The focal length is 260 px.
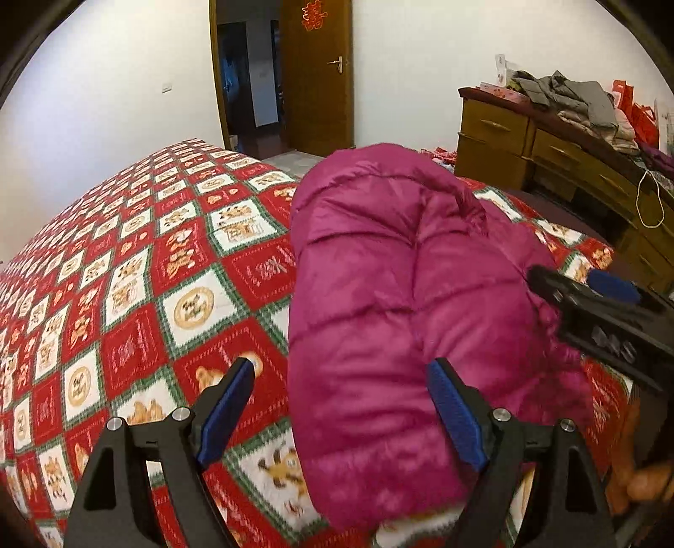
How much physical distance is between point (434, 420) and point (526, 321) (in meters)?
0.08

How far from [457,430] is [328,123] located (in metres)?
2.53

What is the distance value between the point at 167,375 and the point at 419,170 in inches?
11.68

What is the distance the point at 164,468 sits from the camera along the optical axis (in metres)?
0.04

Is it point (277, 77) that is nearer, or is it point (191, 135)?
point (191, 135)

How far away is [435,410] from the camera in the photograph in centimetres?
9.7

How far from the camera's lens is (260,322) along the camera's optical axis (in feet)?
0.76

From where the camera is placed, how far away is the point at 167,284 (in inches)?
10.60

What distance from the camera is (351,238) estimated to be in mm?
161

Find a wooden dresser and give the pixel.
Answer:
[547,147]

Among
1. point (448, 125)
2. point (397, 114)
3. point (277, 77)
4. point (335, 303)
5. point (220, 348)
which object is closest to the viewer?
point (335, 303)

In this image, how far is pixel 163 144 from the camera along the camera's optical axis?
1.56 metres

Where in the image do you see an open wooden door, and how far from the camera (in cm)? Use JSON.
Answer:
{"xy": [319, 76], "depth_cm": 172.0}

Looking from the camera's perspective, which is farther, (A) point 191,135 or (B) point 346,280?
(A) point 191,135

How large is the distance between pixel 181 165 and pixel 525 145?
1220 millimetres

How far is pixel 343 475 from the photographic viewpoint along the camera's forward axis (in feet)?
0.31

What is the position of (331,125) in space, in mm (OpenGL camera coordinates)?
(-78, 1508, -2031)

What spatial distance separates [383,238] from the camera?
0.522 ft

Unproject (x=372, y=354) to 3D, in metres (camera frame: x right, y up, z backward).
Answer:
(0.015, -0.029, -0.115)

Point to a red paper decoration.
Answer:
(315, 15)
